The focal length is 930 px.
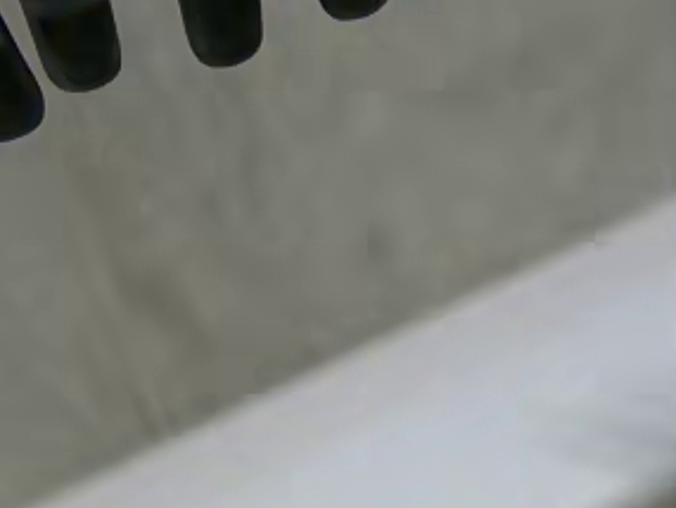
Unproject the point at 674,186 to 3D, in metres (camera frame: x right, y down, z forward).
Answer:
(0.320, -0.063, 0.886)

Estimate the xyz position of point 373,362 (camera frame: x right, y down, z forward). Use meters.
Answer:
(0.027, 0.081, 0.689)

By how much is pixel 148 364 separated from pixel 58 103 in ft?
0.62

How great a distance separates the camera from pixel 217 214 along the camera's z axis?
0.70 m

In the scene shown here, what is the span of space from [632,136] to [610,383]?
1.369 ft

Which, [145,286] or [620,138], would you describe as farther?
[620,138]

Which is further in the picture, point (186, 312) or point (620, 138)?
point (620, 138)

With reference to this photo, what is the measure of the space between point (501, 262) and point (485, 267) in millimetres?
17

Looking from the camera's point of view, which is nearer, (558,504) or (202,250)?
(558,504)

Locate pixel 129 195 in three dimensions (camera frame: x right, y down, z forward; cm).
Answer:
(-14.7, -4.0, 67.1)

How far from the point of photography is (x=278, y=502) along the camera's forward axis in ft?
1.60

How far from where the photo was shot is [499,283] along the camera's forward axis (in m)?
0.79

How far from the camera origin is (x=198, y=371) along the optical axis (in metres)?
0.69

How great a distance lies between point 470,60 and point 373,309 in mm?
222

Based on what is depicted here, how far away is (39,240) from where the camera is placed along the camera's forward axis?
25.39 inches

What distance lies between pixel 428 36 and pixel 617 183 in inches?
9.05

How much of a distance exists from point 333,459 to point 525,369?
0.455 feet

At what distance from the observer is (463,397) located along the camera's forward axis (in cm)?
55.9

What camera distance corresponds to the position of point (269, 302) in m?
0.71

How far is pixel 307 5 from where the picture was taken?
0.73m

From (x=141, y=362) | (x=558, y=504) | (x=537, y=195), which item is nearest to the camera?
(x=558, y=504)

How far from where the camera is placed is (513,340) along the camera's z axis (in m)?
0.64

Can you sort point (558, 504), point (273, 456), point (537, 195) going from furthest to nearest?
point (537, 195), point (273, 456), point (558, 504)
